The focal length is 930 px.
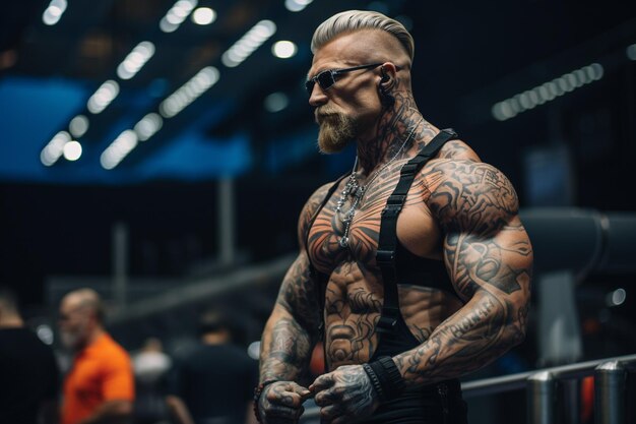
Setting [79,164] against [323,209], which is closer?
[323,209]

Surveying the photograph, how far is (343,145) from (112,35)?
11.6 metres

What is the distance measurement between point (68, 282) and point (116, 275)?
17.1 feet

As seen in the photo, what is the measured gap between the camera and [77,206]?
1905cm

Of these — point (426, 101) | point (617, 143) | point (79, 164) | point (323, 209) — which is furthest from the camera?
point (79, 164)

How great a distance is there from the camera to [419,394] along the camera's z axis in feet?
8.26

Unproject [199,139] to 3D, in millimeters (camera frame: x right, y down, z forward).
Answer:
(-2299, -1401, 18047)

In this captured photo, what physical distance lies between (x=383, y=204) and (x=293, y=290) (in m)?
0.56

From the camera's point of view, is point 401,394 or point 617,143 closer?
point 401,394

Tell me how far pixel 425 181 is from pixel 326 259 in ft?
1.34

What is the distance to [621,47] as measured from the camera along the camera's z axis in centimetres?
1253

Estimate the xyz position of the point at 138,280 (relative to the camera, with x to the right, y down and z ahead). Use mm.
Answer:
(-3812, 1447, 19750)

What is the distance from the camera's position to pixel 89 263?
1961cm

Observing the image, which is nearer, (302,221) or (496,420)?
(302,221)

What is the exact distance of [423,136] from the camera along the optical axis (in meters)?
2.81

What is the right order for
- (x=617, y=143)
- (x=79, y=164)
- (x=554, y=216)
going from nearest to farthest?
(x=554, y=216) < (x=617, y=143) < (x=79, y=164)

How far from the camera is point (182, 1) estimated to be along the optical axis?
12516 mm

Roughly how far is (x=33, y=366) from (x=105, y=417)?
663 millimetres

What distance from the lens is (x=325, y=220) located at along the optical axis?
2.86 meters

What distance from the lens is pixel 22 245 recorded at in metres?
18.8

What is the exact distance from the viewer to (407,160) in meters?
2.75

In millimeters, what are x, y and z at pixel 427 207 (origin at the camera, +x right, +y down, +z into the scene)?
(300, -11, 2551)

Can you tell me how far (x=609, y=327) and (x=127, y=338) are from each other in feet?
23.3
